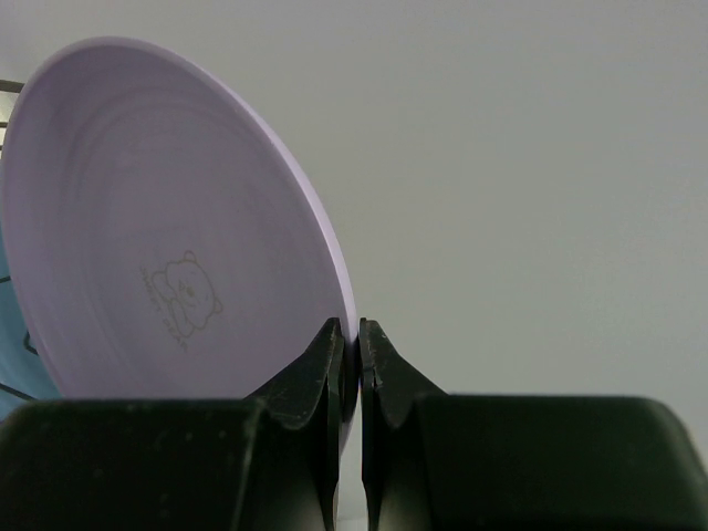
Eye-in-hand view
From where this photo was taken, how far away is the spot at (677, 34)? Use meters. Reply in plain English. Judging by eye, the spot at (677, 34) is 0.311 meters from the camera.
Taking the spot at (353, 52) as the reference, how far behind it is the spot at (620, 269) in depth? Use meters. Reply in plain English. Measured from the camera, the spot at (620, 269) sits behind the spot at (353, 52) by 0.104 meters.
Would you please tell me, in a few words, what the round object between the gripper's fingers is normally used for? Serving or holding food
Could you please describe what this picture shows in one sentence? A dark two-fingered gripper holds a pale purple dish with a faint bear drawing on it, in front of a plain greyish-white surface, with something blue and some dark wires or rods at the left edge.
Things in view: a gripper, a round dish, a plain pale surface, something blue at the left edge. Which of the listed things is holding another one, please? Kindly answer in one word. Gripper
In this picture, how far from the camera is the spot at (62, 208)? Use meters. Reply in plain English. From the viewpoint of this photo, the spot at (62, 208) is 0.206 meters away.
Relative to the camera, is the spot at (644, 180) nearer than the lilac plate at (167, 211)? No
